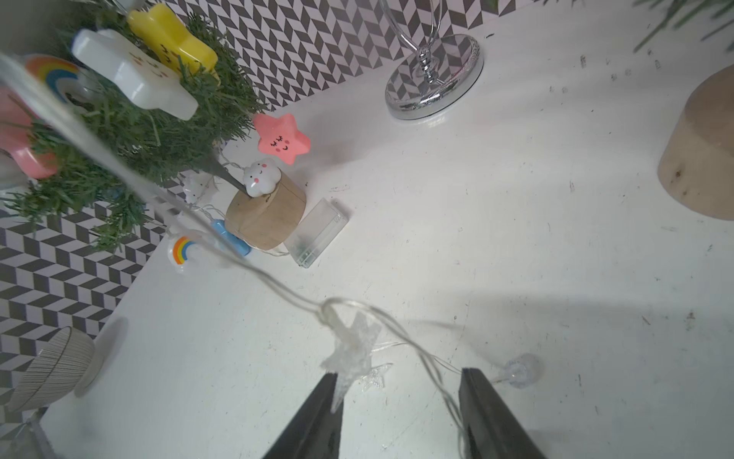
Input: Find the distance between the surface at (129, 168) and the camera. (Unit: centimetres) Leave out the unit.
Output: 23.1
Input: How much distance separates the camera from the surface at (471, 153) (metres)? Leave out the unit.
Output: 0.280
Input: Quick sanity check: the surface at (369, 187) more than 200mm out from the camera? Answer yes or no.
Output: Yes.
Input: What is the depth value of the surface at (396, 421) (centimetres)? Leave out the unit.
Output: 18.4
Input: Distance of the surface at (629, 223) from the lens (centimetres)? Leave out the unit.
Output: 18.2
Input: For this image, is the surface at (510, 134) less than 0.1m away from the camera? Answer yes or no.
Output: No.
